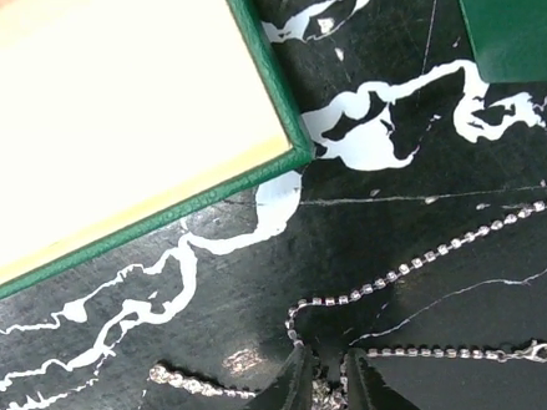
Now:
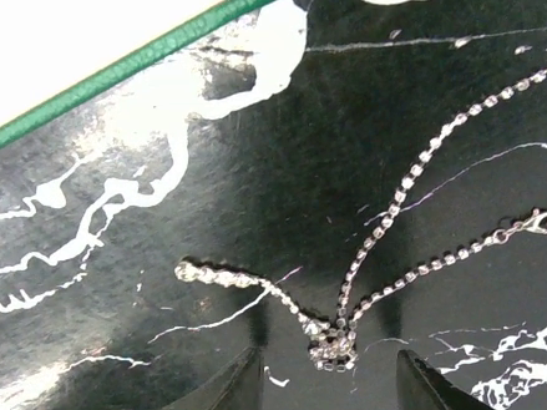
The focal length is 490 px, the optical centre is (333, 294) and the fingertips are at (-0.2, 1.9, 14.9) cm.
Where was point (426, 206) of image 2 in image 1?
[404, 330]
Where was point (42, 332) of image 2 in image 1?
out of view
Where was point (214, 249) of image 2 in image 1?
[214, 362]
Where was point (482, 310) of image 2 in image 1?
out of view
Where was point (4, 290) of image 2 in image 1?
[22, 392]
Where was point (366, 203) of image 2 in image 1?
[351, 326]
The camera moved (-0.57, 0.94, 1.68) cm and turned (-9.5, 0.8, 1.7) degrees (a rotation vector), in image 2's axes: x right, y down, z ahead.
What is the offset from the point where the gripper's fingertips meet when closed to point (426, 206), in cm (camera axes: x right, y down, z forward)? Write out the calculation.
Match in image 1: (404, 330)
Lens distortion: small
With the camera's turn undone = (404, 330) rotated by (9.5, -0.8, -1.7) degrees = (397, 247)
Disparity in y = 247 - 206 = 41 px
Pixels from centre = 247 - 294 = -47 px
Depth = (focal length * move down - pixels from centre * move ahead) / disparity = (490 * 0.94 - (-47) * 1.68) / 41 = (460.6 - (-78.96)) / 41 = 539.56 / 41 = 13.2 cm
Right of the camera = (x - centre x) * depth / focal length = (426 - 333) * 13.2 / 490 = 2.5 cm
Down from the camera = (y - centre y) * depth / focal length = (206 - 294) * 13.2 / 490 = -2.4 cm
Offset = (right, down, depth) - fingertips = (2.5, -2.4, 13.2) - (-0.2, 1.9, 14.9) = (2.7, -4.3, -1.7) cm
If I closed now, would that point be between the fingertips? no
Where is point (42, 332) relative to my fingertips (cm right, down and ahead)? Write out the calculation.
Match in image 1: out of view, so can't triangulate
Depth ≈ 14.9 cm
Right of the camera ≈ -9.0 cm
Down from the camera ≈ 1.2 cm
Offset = (right, down, depth) - fingertips = (-9.0, 1.2, 14.9) - (-0.2, 1.9, 14.9) = (-8.8, -0.7, 0.0) cm
If I closed now, would that point be between the fingertips? no
